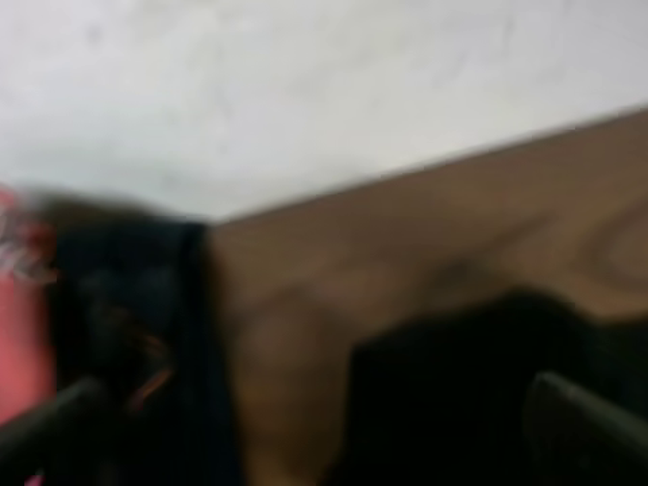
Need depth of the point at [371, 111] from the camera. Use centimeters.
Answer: Roughly 25.5 centimeters.
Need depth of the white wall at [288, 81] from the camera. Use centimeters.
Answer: Roughly 23.6 centimeters.
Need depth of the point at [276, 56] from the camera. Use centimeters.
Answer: Roughly 22.5 centimeters.
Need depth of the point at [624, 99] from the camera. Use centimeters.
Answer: Roughly 26.5 centimeters.
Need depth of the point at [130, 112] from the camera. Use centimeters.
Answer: Roughly 24.1 centimeters.
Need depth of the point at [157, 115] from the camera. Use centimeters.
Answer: Roughly 24.4 centimeters.
